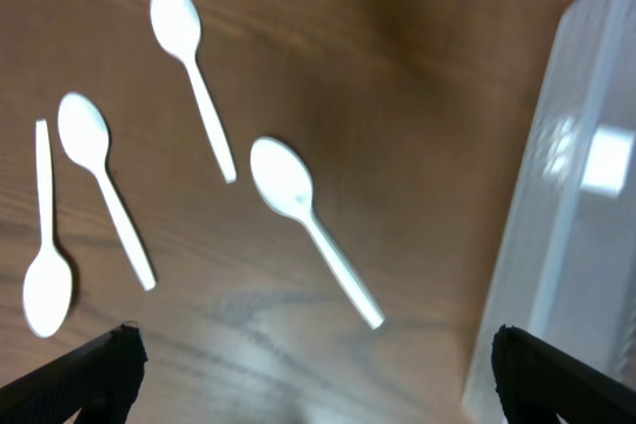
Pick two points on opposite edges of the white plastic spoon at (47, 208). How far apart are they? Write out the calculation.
True size ~ 16.2 cm
Edges: (47, 128), (47, 336)
Apparent size = 336 - 128 = 208 px
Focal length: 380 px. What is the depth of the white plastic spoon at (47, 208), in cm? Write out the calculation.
Distance = focal length * true size / apparent size = 380 * 16.2 / 208 = 29.6 cm
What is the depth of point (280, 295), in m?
0.299
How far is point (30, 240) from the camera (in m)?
0.303
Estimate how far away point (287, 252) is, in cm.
29.9
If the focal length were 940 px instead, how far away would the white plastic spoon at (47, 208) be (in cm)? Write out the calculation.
Distance = focal length * true size / apparent size = 940 * 16.2 / 208 = 73.2 cm
